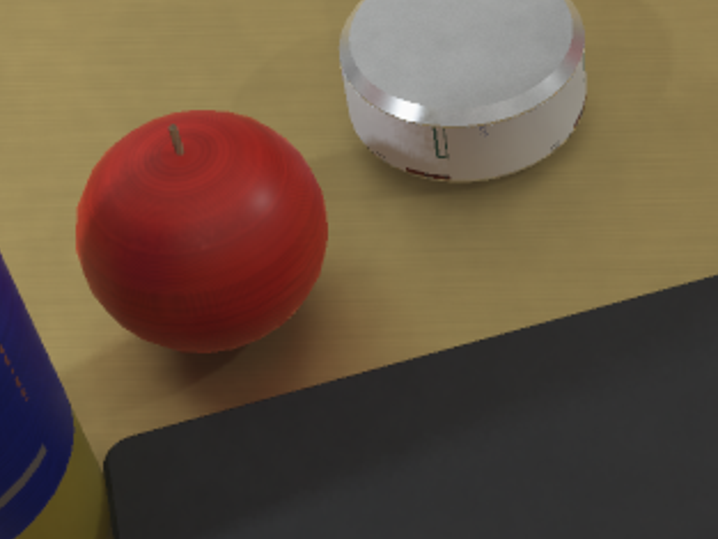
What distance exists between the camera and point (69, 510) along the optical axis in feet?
1.390

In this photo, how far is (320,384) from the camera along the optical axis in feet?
1.512

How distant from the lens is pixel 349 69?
20.27 inches

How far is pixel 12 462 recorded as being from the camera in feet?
1.284
